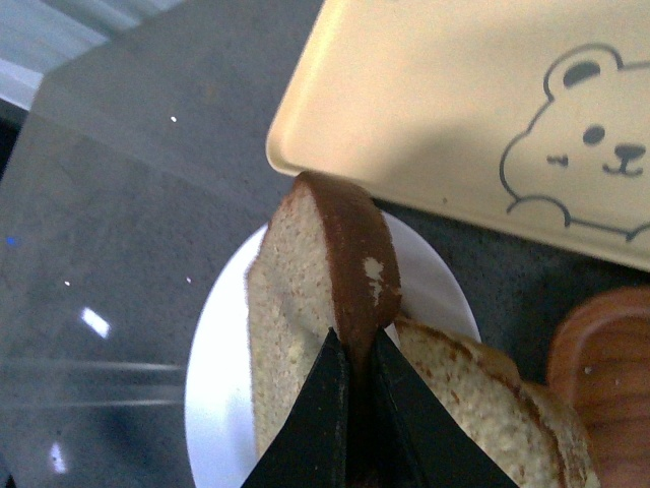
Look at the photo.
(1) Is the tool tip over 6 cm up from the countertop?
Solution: Yes.
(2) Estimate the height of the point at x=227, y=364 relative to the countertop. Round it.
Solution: 2 cm.
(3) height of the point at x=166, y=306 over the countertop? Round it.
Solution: 0 cm.
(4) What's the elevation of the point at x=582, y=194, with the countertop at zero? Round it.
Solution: 2 cm.
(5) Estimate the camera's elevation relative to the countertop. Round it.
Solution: 20 cm.
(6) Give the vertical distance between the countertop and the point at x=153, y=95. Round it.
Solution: 0 cm.
